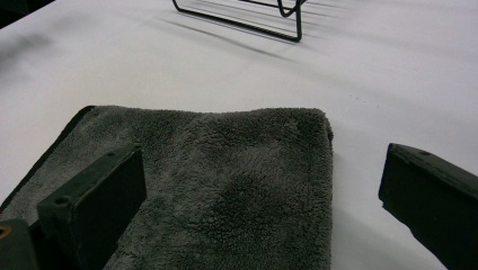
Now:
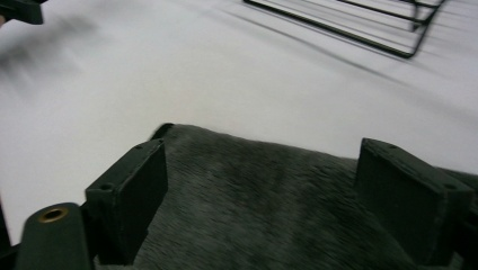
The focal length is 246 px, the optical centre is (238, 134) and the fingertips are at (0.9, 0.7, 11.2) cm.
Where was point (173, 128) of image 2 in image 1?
[95, 108]
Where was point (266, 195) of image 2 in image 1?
[158, 147]
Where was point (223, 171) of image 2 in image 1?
[128, 134]
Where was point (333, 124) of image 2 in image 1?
[231, 96]
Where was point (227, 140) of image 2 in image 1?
[135, 111]
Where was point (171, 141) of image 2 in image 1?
[92, 117]
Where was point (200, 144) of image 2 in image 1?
[112, 116]
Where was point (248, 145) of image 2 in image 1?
[150, 112]
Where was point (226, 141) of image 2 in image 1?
[133, 111]
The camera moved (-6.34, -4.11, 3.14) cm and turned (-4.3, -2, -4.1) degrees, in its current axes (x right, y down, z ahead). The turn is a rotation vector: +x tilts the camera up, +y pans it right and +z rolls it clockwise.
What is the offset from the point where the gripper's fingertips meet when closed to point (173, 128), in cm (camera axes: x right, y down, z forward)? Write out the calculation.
In image 1: (95, 108)
Lens distortion: small
Corrected for the turn = (95, 108) rotated by (4.3, 2, 4.1) degrees = (107, 80)
Shift in x = 107 - 173 = -66 px
Pixels from centre = 107 - 238 = -131 px
Depth = (focal length * move right - pixels from centre * move ahead) / shift = (246 * (-6.34) - (-131) * 3.14) / (-66) = (-1559.64 - (-411.34)) / (-66) = -1148.3 / (-66) = 17.4 cm
Right of the camera = (x - centre x) * depth / focal length = (173 - 238) * 17.4 / 246 = -4.6 cm
Down from the camera = (y - centre y) * depth / focal length = (128 - 134) * 17.4 / 246 = -0.4 cm
From the fingertips = (right, down, depth) - fingertips = (-4.6, -0.4, 17.4) - (0.9, 0.7, 11.2) = (-5.5, -1.1, 6.2) cm
Between the fingers? no
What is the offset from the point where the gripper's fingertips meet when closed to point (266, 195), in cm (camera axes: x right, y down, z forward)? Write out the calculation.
In image 1: (158, 147)
Lens distortion: small
Corrected for the turn = (158, 147) rotated by (4.3, 2, 4.1) degrees = (167, 123)
Shift in x = 167 - 266 = -99 px
Pixels from centre = 167 - 238 = -71 px
Depth = (focal length * move right - pixels from centre * move ahead) / shift = (246 * (-6.34) - (-71) * 3.14) / (-99) = (-1559.64 - (-222.94)) / (-99) = -1336.7 / (-99) = 13.5 cm
Right of the camera = (x - centre x) * depth / focal length = (266 - 238) * 13.5 / 246 = 1.5 cm
Down from the camera = (y - centre y) * depth / focal length = (195 - 134) * 13.5 / 246 = 3.3 cm
From the fingertips = (right, down, depth) - fingertips = (1.5, 3.3, 13.5) - (0.9, 0.7, 11.2) = (0.6, 2.6, 2.3) cm
Between the fingers? no
